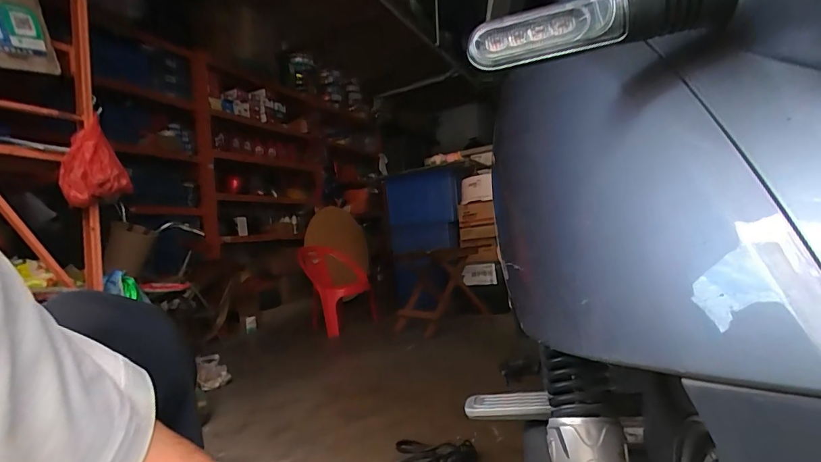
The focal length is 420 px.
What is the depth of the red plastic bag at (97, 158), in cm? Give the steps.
Edges: (89, 115), (131, 192)
True size ≈ 26.6 cm
Size in pixels = √((131 - 89)² + (192 - 115)²) = 88 px
Distance from the camera = focal length × true size / size in pixels = 420 × 26.6 / 88 = 127.0 cm
